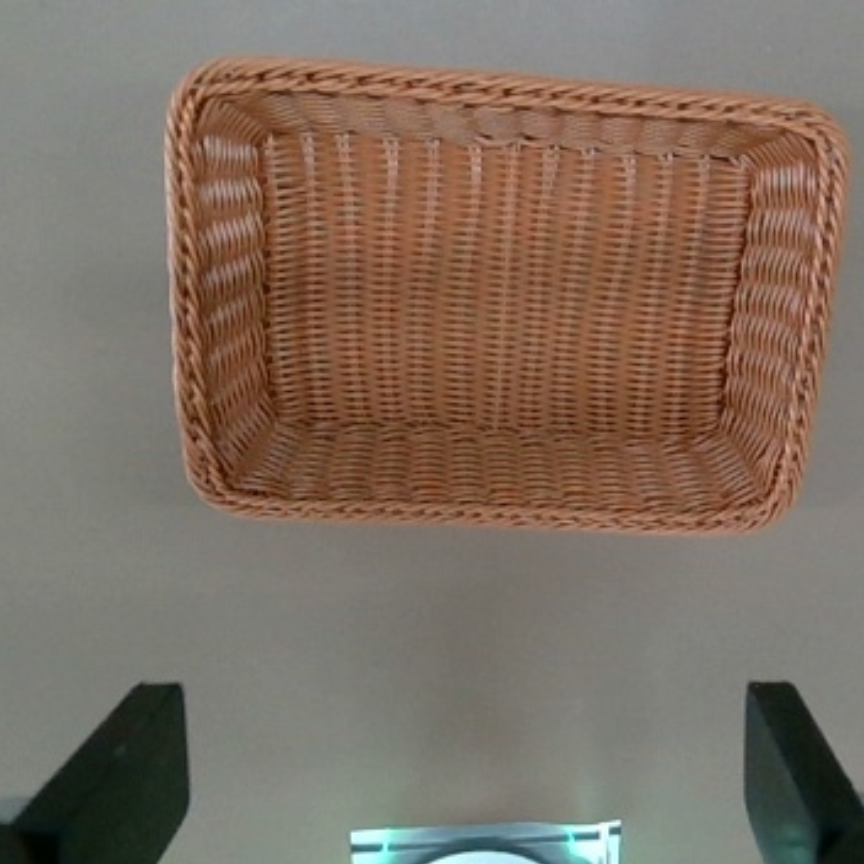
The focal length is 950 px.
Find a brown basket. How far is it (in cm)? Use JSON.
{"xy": [484, 298], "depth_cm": 55.5}
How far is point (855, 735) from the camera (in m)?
0.67
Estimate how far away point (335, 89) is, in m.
0.46
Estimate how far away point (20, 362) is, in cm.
55.2
